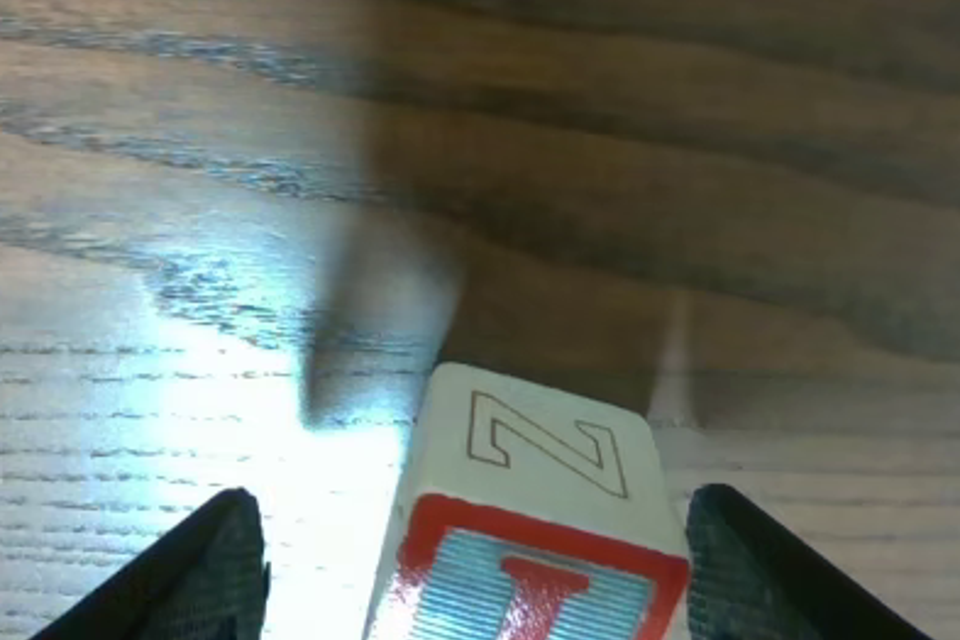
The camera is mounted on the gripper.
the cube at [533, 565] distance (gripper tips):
1.9 centimetres
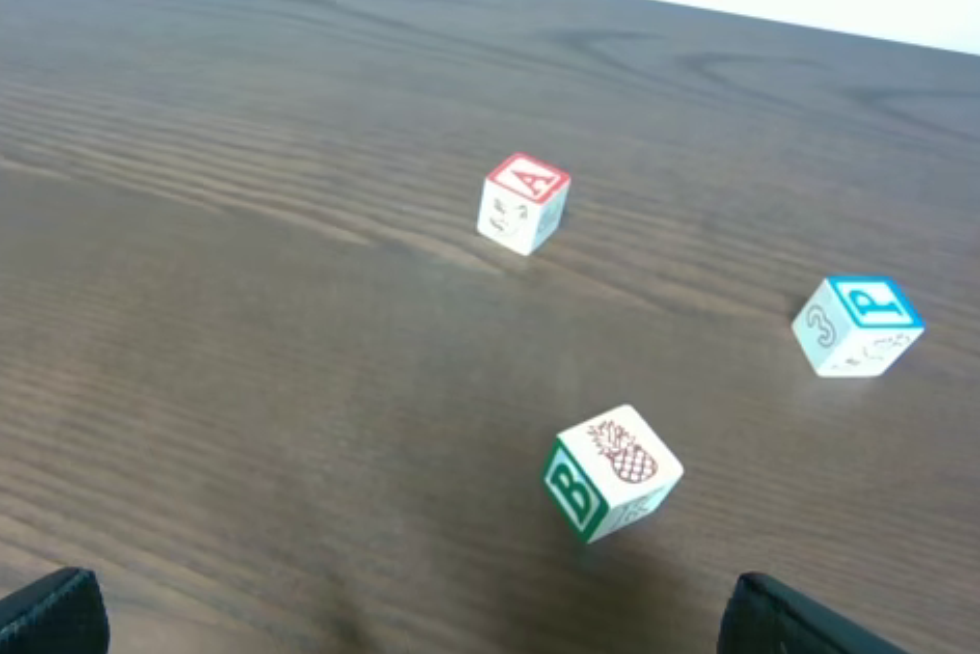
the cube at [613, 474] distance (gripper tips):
13.2 centimetres
